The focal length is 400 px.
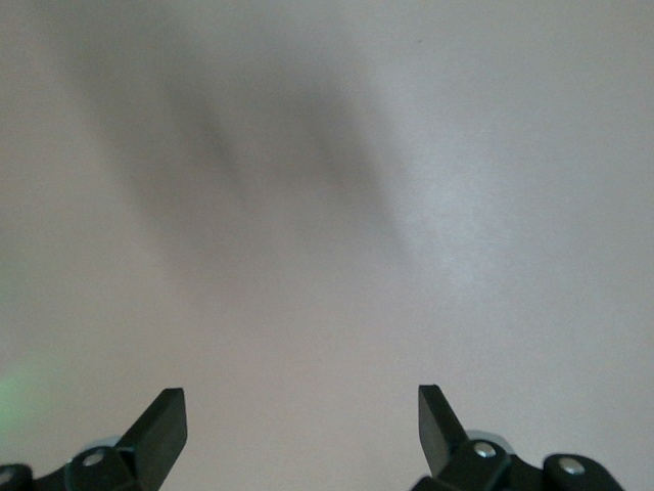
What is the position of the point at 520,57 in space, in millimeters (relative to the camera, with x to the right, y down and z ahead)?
(171, -169, 350)

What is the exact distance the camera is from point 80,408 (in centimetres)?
50.3

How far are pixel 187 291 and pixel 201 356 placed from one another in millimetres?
80

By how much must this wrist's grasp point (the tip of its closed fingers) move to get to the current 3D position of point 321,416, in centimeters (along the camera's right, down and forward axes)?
(0.1, 13.5, 28.9)

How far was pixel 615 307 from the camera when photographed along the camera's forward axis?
38.1 centimetres

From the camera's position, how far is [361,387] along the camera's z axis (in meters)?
0.438

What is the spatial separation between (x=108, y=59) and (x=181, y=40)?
83 mm

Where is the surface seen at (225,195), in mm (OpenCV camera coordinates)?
(-110, -54, 417)

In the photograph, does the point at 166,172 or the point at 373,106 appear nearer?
the point at 373,106

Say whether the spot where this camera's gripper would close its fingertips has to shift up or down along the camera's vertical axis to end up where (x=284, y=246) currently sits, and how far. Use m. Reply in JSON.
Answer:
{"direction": "up", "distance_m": 0.061}

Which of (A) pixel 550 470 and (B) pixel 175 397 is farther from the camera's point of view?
(B) pixel 175 397

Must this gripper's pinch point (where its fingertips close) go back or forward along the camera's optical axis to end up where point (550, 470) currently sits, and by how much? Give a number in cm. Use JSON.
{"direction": "back", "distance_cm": 6.9}

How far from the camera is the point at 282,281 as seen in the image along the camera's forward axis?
1.400 ft

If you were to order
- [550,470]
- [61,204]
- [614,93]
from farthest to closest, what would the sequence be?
[61,204], [614,93], [550,470]

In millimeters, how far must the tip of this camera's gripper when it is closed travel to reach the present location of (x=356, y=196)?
260

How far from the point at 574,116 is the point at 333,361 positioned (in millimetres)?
337

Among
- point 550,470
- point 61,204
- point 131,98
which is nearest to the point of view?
point 550,470

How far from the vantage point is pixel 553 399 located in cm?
40.8

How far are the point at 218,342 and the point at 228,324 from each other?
1.02 inches

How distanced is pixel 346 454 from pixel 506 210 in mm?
325

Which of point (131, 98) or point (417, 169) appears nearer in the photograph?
point (417, 169)

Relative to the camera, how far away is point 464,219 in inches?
15.18

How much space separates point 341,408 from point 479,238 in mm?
241

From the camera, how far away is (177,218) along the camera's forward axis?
0.430 metres

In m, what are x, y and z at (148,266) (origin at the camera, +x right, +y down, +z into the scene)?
(-0.205, 0.022, 0.447)

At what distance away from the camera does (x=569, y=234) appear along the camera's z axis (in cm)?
37.4

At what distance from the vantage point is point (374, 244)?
40.4cm
